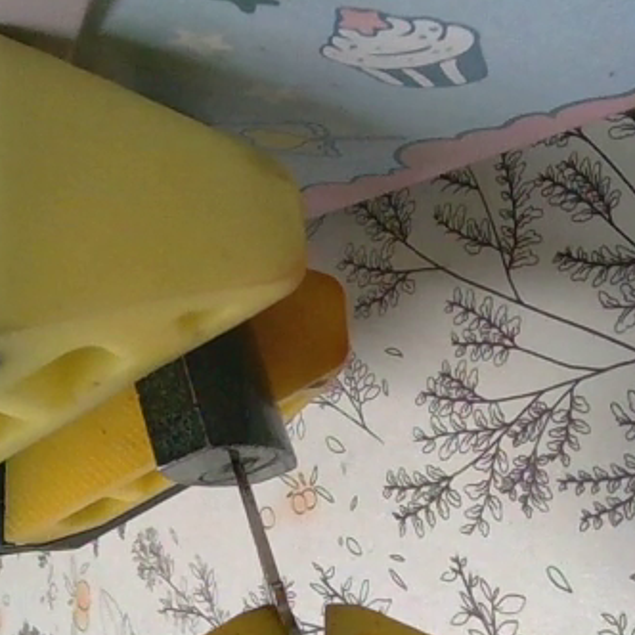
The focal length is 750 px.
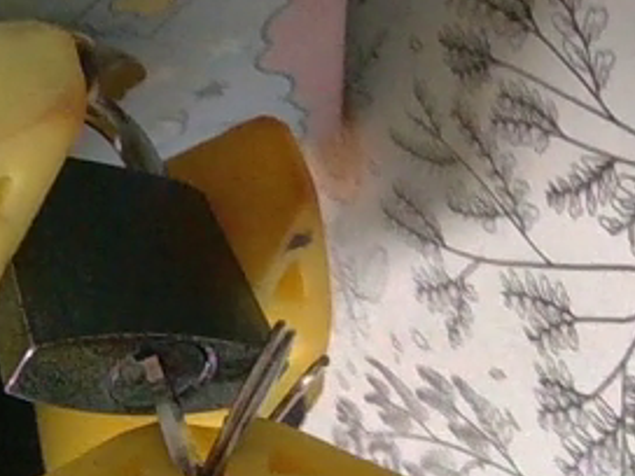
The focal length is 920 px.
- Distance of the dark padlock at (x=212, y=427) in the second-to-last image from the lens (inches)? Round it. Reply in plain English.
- It's roughly 4 inches from the lens.
